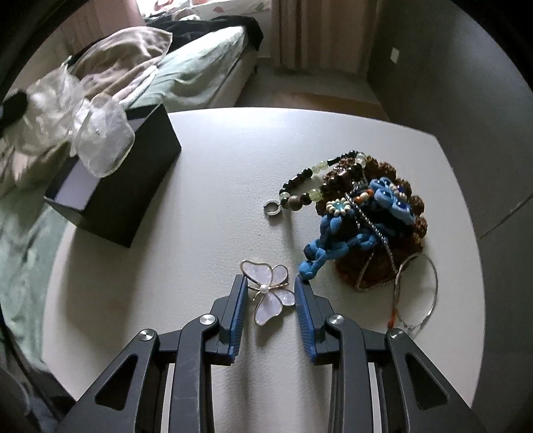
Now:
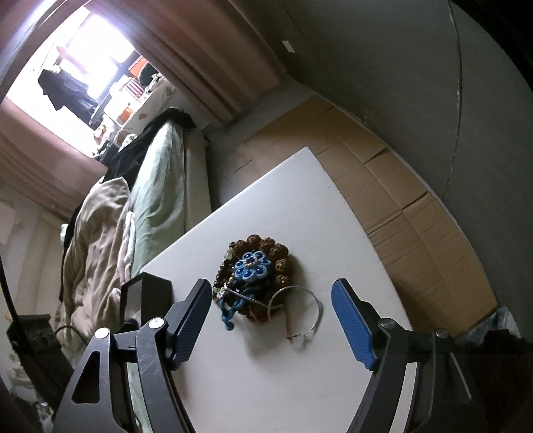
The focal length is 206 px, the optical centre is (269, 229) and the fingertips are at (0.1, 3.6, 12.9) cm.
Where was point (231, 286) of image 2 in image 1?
[360, 206]
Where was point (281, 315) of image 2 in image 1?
[386, 289]
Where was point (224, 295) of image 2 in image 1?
[346, 213]
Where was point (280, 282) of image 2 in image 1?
[419, 244]
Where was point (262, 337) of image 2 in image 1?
[347, 311]
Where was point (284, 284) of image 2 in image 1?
[419, 249]
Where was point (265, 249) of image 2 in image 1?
[406, 192]
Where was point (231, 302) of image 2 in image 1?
[347, 232]
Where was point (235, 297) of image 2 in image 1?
[361, 230]
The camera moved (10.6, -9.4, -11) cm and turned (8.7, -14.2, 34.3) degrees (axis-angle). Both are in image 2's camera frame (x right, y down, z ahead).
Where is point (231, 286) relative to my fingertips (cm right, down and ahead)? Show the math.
In image 1: (360, 206)
Lens distortion: small
Corrected for the turn = (360, 206) rotated by (-8.7, 14.2, -34.3) degrees = (398, 166)
Parallax in x = 398 - 231 = 167 px
Pixels from centre = 398 - 269 = 129 px
Depth = (focal length * move right - pixels from centre * move ahead) / parallax = (206 * 10.6 - 129 * (-11)) / 167 = (2183.6 - (-1419)) / 167 = 3602.6 / 167 = 21.6 cm
Right of the camera: about -4.1 cm
Down from the camera: about 6.3 cm
Offset = (right, down, depth) - fingertips = (-4.1, 6.3, 21.6) - (0.1, 3.6, 12.9) = (-4.2, 2.7, 8.7) cm
If I closed now, would that point be between the fingertips? no
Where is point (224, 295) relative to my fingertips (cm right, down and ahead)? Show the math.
In image 1: (346, 213)
Lens distortion: small
Corrected for the turn = (346, 213) rotated by (-8.7, 14.2, -34.3) degrees = (390, 182)
Parallax in x = 390 - 224 = 166 px
Pixels from centre = 390 - 269 = 121 px
Depth = (focal length * move right - pixels from centre * move ahead) / parallax = (206 * 10.6 - 121 * (-11)) / 166 = (2183.6 - (-1331)) / 166 = 3514.6 / 166 = 21.2 cm
Right of the camera: about -4.8 cm
Down from the camera: about 7.1 cm
Offset = (right, down, depth) - fingertips = (-4.8, 7.1, 21.2) - (0.1, 3.6, 12.9) = (-4.9, 3.5, 8.3) cm
If I closed now, would that point be between the fingertips? no
